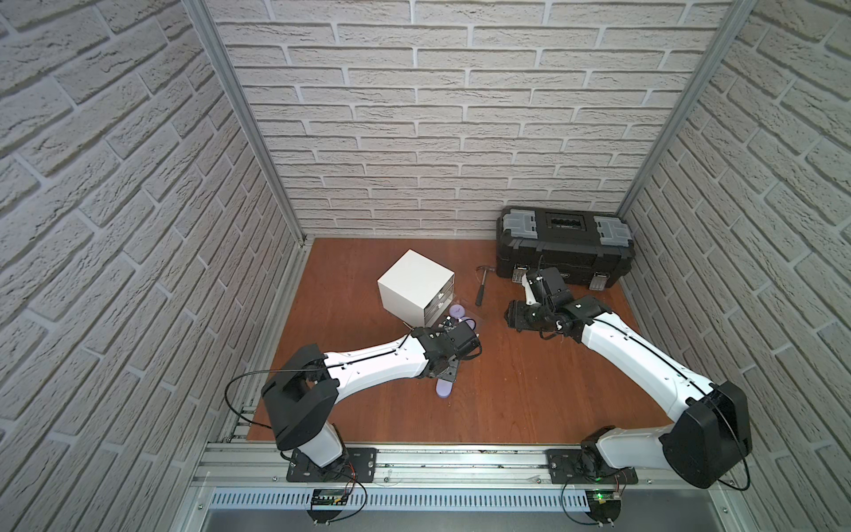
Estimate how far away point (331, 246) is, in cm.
121.3
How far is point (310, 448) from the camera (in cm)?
54.9
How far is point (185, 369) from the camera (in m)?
0.702
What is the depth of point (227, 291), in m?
0.835
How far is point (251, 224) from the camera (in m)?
0.946
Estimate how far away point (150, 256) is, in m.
0.603
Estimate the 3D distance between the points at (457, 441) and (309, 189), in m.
0.909
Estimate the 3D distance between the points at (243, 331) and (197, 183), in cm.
41.8
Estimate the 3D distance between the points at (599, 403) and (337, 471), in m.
0.667
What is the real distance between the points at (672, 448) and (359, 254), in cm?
100.6
